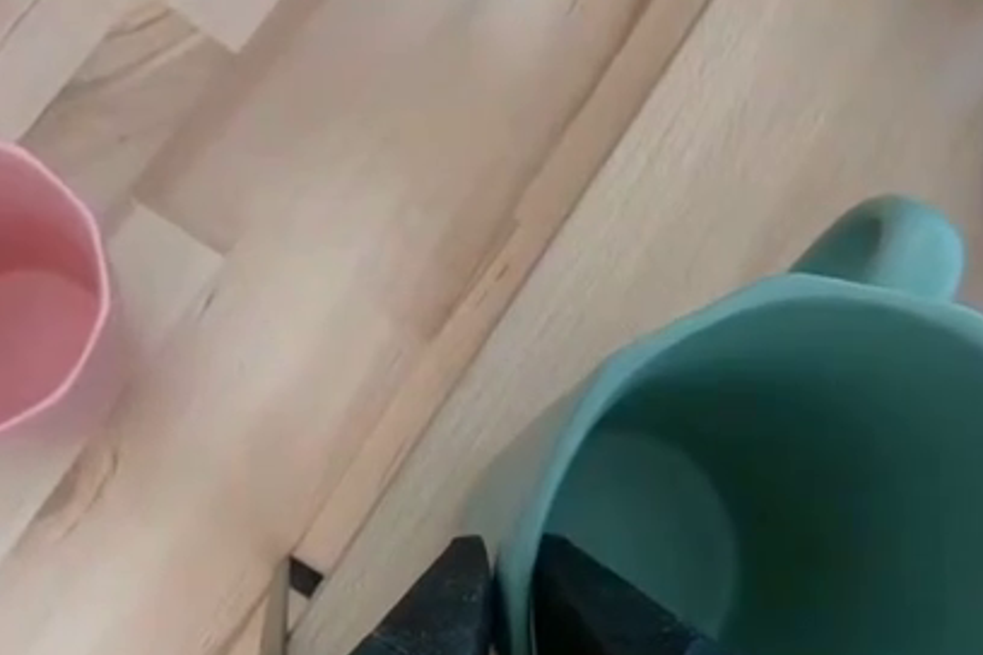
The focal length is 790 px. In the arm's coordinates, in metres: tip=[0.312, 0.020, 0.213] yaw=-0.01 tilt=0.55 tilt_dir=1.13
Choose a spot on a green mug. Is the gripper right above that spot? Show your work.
Green mug: pixel (820, 463)
Going straight down, the gripper lands at: (401, 547)
Error right in the image ≈ 0.064 m
Error up in the image ≈ 0.016 m
Image right, in the arm's axes = (cos(yaw), sin(yaw)) = (cos(-0.01), sin(-0.01)) = (1.000, -0.010)
Image up, in the arm's axes = (-sin(yaw), cos(yaw)) = (0.010, 1.000)
Move = error right × image right + error up × image up = 0.064 × (1.000, -0.010) + 0.016 × (0.010, 1.000) = (0.064, 0.015) m
New position = tip + move = (0.312, 0.020) + (0.064, 0.015) = (0.376, 0.035) m
Distance to move = √(0.064² + 0.015²) = 0.066 m
Lined up (within 0.02 m)? 0.066 ≥ 0.02, so no
